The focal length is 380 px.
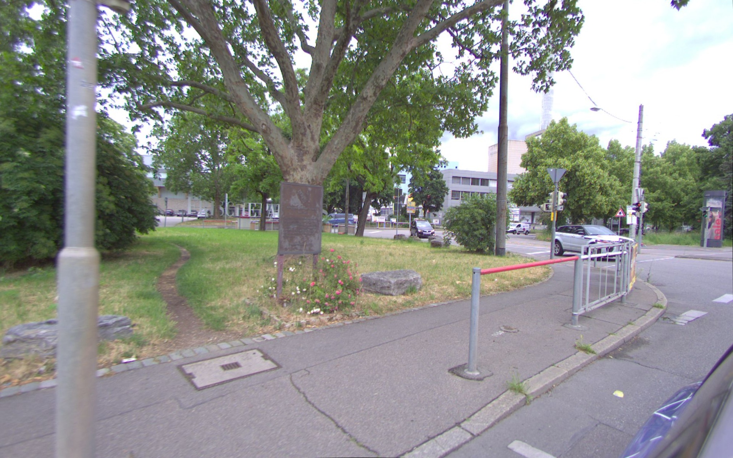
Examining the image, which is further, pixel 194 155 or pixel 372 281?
pixel 194 155

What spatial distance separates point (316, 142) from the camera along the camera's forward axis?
9606 mm

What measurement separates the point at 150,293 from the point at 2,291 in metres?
2.28

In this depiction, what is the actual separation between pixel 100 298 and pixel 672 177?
228 feet

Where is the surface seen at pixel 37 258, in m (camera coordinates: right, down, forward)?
(-8.51, 0.87, 9.97)

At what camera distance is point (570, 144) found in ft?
143

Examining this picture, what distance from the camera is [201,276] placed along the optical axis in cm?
749

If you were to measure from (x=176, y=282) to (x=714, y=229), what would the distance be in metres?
42.7

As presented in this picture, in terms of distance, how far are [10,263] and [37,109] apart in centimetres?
415

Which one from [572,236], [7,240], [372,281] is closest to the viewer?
[372,281]

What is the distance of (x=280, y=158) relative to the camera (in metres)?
9.19

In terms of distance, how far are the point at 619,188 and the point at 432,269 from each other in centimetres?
4285

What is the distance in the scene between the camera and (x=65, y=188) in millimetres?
9061

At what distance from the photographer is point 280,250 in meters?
5.48

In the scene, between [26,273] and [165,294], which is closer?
[165,294]

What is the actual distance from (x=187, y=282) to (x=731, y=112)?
61.7 m

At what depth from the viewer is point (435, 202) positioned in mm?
61569

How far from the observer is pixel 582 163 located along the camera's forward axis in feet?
135

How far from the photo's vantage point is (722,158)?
4694 centimetres

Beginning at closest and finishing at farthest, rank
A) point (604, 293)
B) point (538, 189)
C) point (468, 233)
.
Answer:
point (604, 293), point (468, 233), point (538, 189)

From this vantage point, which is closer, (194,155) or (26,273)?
(26,273)

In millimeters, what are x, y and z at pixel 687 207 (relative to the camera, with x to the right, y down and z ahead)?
(49624, -2470, 57698)

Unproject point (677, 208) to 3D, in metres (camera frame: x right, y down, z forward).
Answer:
(47.47, -2.34, 57.06)
